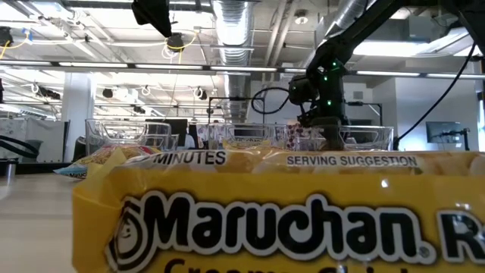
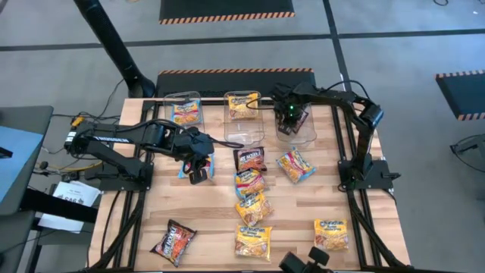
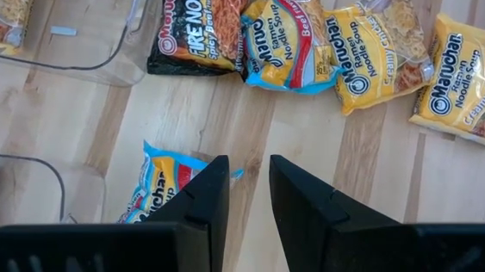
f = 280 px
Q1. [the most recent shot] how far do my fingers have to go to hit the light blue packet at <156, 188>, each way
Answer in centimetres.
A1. Left: 8.0 centimeters; down: 11.1 centimeters; forward: 15.2 centimeters.

